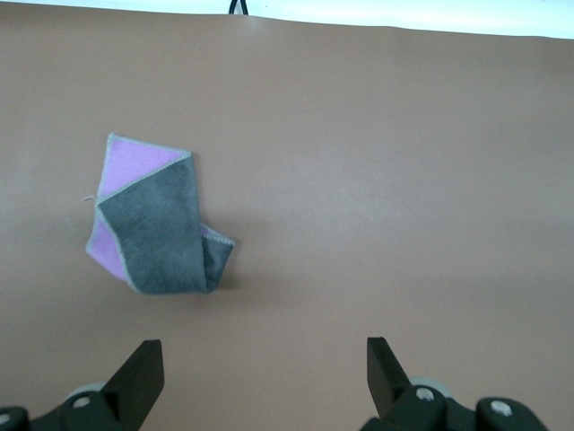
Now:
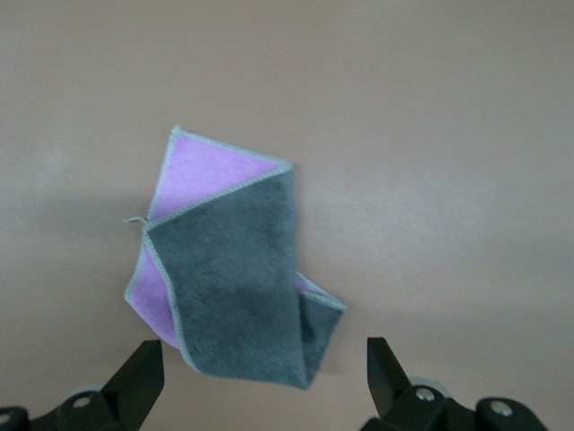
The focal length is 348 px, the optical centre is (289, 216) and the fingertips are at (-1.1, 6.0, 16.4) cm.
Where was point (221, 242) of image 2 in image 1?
[148, 207]
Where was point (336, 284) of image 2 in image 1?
[230, 230]
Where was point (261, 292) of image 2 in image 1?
[176, 236]
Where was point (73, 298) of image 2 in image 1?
[49, 255]
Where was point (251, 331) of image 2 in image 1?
[170, 260]
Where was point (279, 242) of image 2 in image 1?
[186, 204]
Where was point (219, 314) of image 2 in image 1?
[149, 253]
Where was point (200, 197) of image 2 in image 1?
[132, 180]
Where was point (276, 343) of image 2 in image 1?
[186, 266]
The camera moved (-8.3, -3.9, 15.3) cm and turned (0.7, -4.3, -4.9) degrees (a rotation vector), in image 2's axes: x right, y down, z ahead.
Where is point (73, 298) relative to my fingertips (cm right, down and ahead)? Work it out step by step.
In image 1: (49, 255)
Lens distortion: small
Without the rotation = (49, 255) rotated by (-0.7, 4.3, 4.9) degrees = (83, 239)
Disparity in y = 239 - 298 = -59 px
Pixels from centre = 239 - 216 = 23 px
Depth = (focal length * move down - pixels from centre * move ahead) / disparity = (348 * (-3.9) - 23 * 15.3) / (-59) = (-1357.2 - 351.9) / (-59) = -1709.1 / (-59) = 29.0 cm
Right of the camera ≈ -18.2 cm
Down from the camera ≈ 6.9 cm
Offset = (right, down, depth) - fingertips = (-18.2, 6.9, 29.0) - (-1.1, 6.0, 16.4) = (-17.1, 0.9, 12.6) cm
If I closed now, would that point be between the fingertips? no
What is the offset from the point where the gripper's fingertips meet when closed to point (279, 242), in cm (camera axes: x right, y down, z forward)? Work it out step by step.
In image 1: (186, 204)
Lens distortion: small
Without the rotation = (186, 204) rotated by (-0.7, 4.3, 4.9) degrees = (215, 201)
Disparity in x = 215 - 279 = -64 px
Pixels from centre = 215 - 289 = -74 px
Depth = (focal length * move right - pixels from centre * move ahead) / disparity = (348 * (-8.3) - (-74) * 15.3) / (-64) = (-2888.4 - (-1132.2)) / (-64) = -1756.2 / (-64) = 27.4 cm
Right of the camera = (x - centre x) * depth / focal length = (279 - 289) * 27.4 / 348 = -0.8 cm
Down from the camera = (y - centre y) * depth / focal length = (242 - 216) * 27.4 / 348 = 2.0 cm
Offset = (right, down, depth) - fingertips = (-0.8, 2.0, 27.4) - (-1.1, 6.0, 16.4) = (0.3, -4.0, 11.0) cm
If I closed now, would that point be between the fingertips? no
